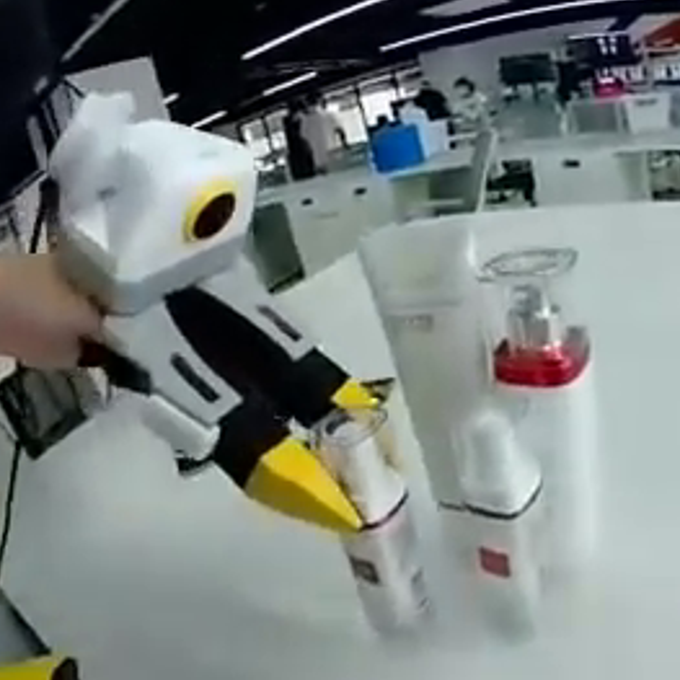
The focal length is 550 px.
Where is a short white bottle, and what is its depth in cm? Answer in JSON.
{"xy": [497, 469], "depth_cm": 21.0}
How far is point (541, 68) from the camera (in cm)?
426.0
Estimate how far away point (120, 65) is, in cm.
374.6
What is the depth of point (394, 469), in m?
0.223
